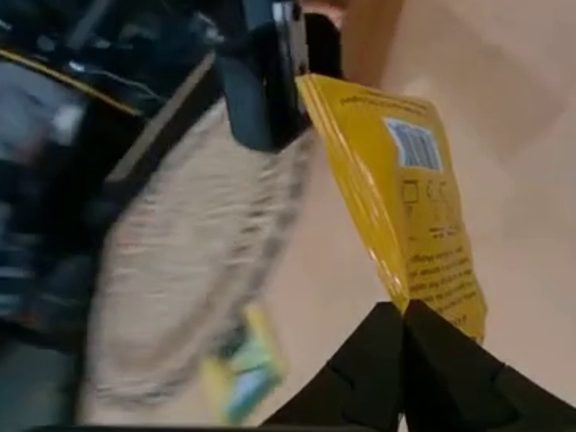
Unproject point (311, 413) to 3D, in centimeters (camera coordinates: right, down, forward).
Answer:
(0.3, 2.3, 6.0)

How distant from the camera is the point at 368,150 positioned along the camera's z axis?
4.43 inches

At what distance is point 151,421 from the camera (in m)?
0.438

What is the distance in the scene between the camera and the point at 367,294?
1.013 ft

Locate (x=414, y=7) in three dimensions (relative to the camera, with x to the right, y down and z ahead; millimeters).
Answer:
(105, -172, 418)

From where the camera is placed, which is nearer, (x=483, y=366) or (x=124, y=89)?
(x=483, y=366)

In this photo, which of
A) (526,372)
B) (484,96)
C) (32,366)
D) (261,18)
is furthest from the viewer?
(32,366)

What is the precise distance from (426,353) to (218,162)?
52.1 centimetres

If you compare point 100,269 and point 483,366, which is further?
point 100,269

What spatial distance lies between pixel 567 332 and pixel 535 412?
173 millimetres

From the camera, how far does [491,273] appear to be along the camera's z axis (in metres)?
0.246

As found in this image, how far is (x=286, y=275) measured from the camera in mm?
386

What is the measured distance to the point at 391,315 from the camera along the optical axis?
92 mm

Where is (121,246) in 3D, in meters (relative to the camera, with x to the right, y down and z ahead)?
(-0.215, 0.042, 0.707)

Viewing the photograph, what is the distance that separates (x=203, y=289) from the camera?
469 mm

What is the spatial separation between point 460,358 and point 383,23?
1.292ft

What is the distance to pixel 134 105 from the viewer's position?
2410 millimetres

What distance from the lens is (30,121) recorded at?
257.7 centimetres

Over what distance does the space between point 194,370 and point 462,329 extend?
1.109 feet

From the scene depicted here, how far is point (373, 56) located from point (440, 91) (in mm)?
84

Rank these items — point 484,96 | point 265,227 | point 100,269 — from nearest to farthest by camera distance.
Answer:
point 484,96, point 265,227, point 100,269

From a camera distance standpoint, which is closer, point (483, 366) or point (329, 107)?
point (483, 366)

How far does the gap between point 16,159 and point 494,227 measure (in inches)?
105.54
